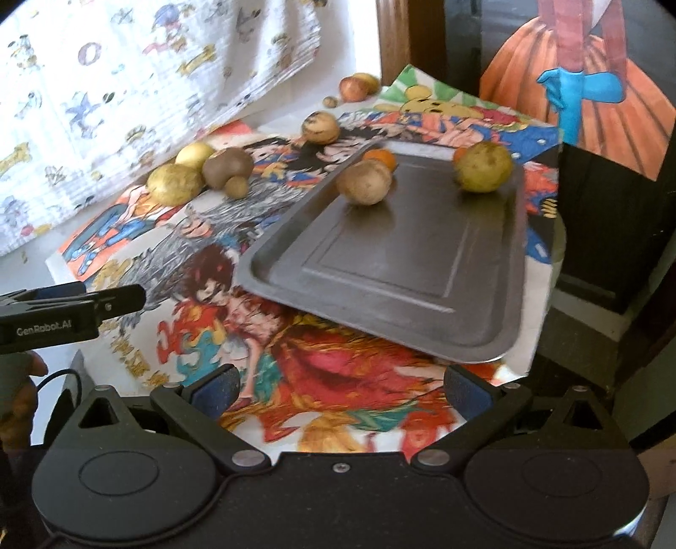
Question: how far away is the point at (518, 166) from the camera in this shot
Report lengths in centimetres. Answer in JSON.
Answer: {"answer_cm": 31.1}

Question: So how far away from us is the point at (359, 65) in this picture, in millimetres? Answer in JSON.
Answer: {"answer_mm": 628}

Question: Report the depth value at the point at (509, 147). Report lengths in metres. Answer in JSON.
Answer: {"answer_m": 0.346}

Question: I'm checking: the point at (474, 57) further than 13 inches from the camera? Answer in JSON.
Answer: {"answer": true}

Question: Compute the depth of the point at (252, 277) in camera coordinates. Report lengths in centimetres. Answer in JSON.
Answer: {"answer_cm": 22.4}

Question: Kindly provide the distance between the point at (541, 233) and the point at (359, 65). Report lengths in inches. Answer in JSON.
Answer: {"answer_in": 25.3}

